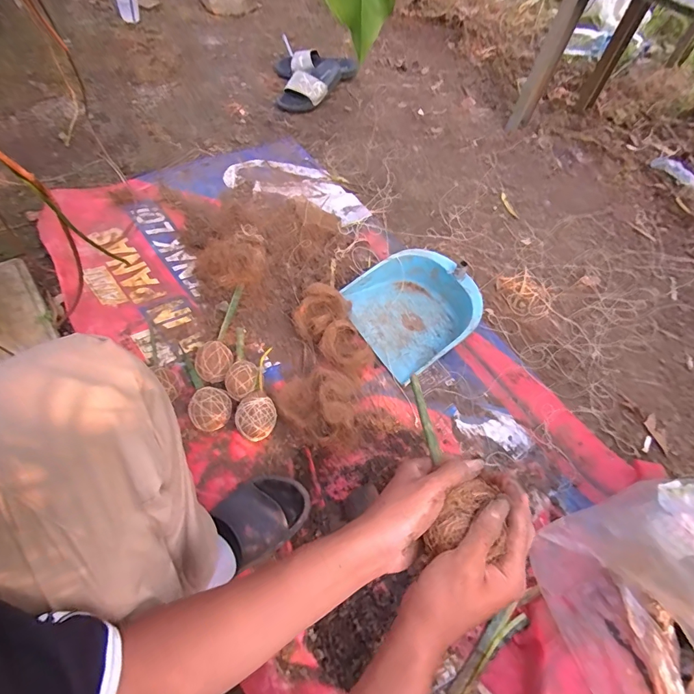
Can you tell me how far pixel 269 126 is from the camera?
128.7 cm

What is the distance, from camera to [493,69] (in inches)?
63.83

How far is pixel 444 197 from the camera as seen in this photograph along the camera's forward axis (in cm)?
115.3

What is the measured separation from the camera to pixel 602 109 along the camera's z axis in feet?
5.115

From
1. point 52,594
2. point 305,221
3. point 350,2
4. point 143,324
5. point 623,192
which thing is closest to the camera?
point 52,594

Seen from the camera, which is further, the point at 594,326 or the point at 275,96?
the point at 275,96

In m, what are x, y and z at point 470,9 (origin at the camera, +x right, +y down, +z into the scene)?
(0.581, -1.585, 1.890)

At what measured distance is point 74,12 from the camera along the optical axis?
135.5cm

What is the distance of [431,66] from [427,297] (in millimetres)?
1248

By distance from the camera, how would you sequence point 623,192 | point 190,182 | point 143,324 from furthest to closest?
point 623,192
point 190,182
point 143,324

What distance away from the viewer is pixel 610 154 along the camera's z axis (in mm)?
1323

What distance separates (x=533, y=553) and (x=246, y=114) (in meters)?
1.397

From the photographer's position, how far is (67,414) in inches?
10.23

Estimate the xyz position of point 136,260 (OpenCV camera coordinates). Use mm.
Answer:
(-472, -193, 903)

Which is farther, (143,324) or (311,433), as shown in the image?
(143,324)

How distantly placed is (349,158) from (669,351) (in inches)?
38.28

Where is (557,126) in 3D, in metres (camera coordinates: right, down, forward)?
(0.737, -0.773, 1.411)

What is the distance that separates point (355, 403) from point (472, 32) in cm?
188.3

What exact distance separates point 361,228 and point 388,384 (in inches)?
17.10

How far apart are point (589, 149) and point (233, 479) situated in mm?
1482

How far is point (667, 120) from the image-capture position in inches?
58.47

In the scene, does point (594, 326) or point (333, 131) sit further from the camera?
point (333, 131)

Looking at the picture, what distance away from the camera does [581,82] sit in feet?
5.348
